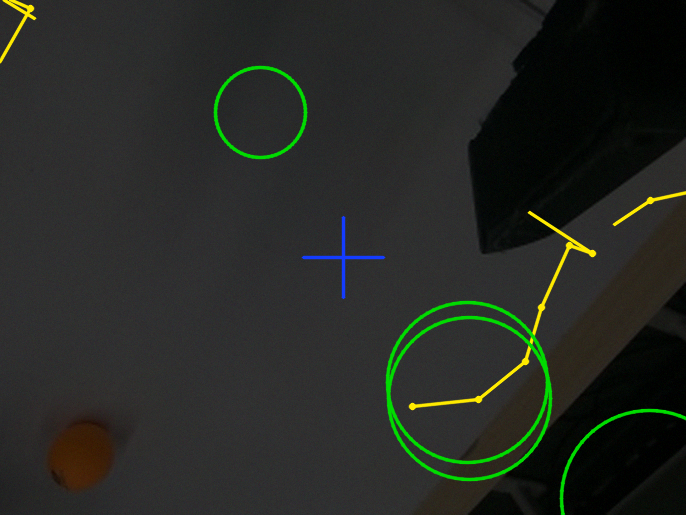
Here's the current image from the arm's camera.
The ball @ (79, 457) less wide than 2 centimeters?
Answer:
no
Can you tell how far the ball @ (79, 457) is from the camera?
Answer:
29.7 centimeters
